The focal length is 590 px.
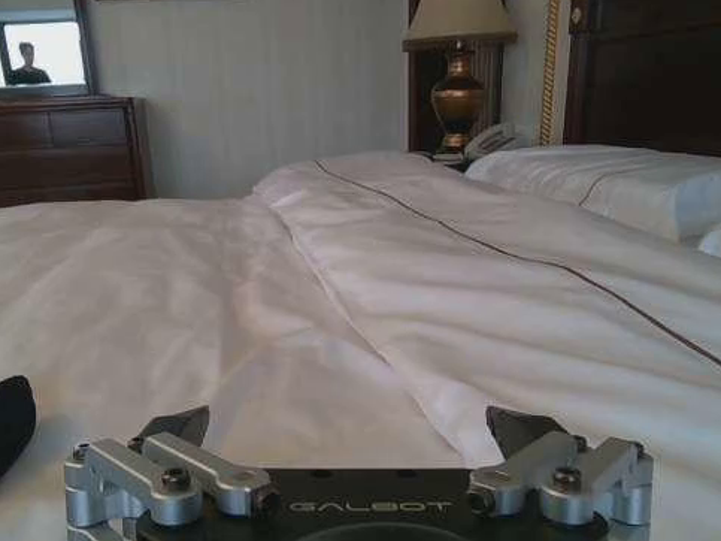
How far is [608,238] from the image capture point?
1.968ft

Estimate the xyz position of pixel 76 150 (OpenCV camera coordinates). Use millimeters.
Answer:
(-1389, -590, 2782)

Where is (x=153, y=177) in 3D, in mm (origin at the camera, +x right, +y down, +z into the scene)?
(-1218, -548, 3369)

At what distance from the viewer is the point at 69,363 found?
1.842 ft

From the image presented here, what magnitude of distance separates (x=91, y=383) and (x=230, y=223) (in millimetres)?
688

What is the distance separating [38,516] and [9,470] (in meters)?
0.093

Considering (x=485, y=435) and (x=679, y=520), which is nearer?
(x=679, y=520)

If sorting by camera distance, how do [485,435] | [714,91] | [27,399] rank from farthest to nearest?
1. [714,91]
2. [27,399]
3. [485,435]

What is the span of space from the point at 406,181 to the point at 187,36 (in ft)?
8.680

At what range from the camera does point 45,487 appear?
0.390 m

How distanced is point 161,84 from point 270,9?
74.4 cm

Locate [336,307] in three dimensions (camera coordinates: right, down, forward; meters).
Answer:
(-0.028, 0.042, 0.668)

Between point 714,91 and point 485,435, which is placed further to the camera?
point 714,91

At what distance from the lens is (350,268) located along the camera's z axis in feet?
2.225

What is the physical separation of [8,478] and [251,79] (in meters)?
3.231

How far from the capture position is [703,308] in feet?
1.392

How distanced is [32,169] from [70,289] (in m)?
2.407

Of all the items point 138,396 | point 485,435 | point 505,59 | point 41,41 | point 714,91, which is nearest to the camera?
point 485,435

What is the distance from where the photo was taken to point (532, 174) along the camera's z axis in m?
1.478

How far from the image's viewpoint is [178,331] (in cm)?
63.3

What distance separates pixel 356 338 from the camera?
1.945ft

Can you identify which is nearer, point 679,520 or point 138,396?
point 679,520

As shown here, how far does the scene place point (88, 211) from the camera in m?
1.323
